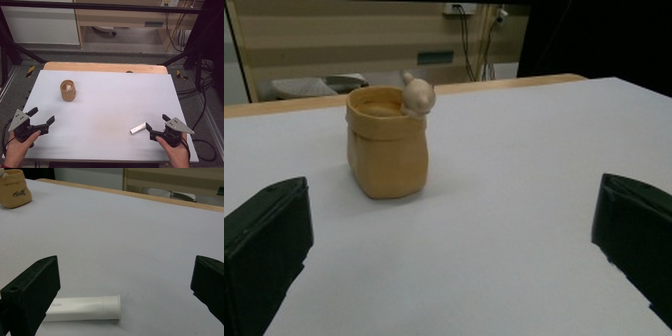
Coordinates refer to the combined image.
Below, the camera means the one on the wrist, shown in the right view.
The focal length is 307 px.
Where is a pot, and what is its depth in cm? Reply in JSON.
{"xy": [389, 142], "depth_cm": 24.8}
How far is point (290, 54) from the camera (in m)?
1.294
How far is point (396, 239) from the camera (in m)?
0.240
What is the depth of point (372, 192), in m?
0.270
